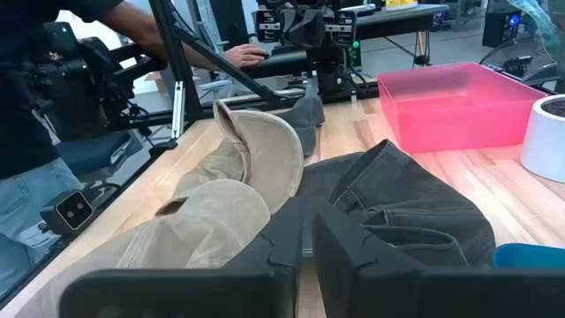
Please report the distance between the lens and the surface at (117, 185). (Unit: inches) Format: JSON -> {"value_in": 20.0}
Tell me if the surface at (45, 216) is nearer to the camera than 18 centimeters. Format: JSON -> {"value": false}
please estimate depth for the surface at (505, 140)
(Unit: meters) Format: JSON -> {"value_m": 0.400}
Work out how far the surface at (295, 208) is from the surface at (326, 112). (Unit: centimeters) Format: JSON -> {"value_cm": 58.3}
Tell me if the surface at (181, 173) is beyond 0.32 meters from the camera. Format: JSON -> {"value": true}
